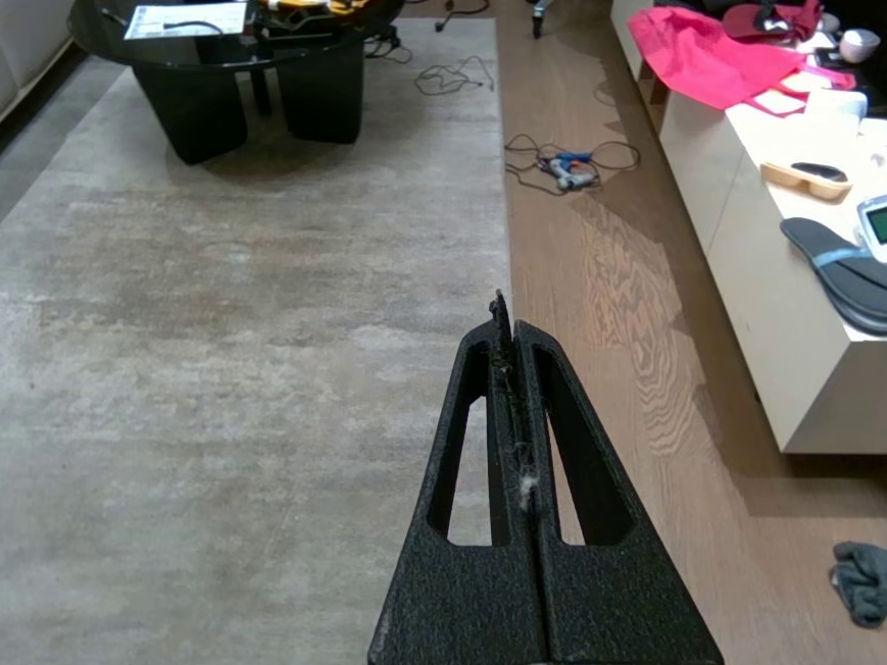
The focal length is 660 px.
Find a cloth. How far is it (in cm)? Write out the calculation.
Position in the image: (875, 574)
Edge pixels: (869, 628), (879, 547)
Apparent span = sqrt((879 - 869)^2 + (628 - 547)^2) = 82 px
Physical span ≈ 13.7 cm
Depth = focal length * physical span / apparent span = 660 * 13.7 / 82 = 110.3 cm
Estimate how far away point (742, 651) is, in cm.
107.1
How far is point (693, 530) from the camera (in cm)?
121.8
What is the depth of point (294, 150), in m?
2.084
